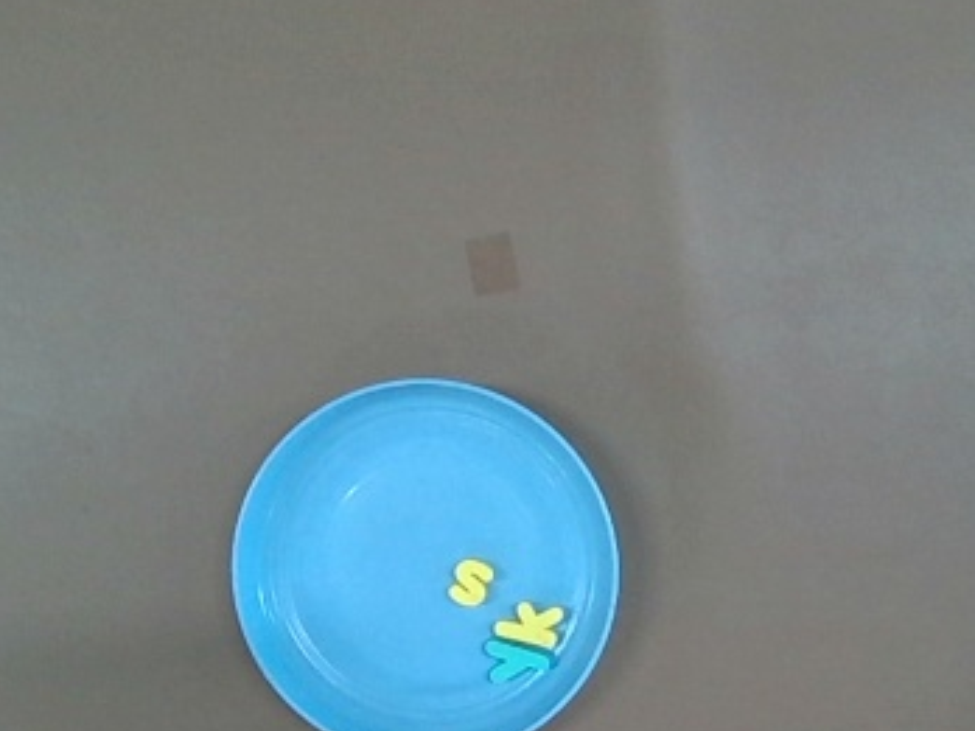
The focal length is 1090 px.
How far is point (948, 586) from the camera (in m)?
0.58
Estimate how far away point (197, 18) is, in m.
0.55
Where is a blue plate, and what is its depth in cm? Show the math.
Location: (404, 480)
Edge pixels: (233, 569), (617, 569)
Size in pixels = 617 - 233 = 384 px
Real size ≈ 19.6 cm
Distance from the camera = focal length * real size / size in pixels = 1090 * 19.6 / 384 = 55.6 cm
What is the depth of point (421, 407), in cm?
56.1
